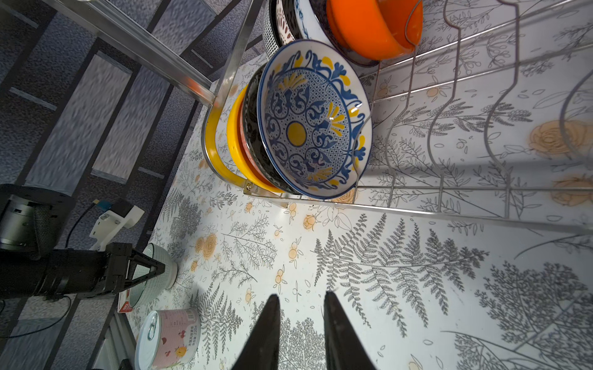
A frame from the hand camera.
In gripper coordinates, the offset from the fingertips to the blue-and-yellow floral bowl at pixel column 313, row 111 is 1.3 cm to the right, 5.7 cm up and 16.8 cm forward.
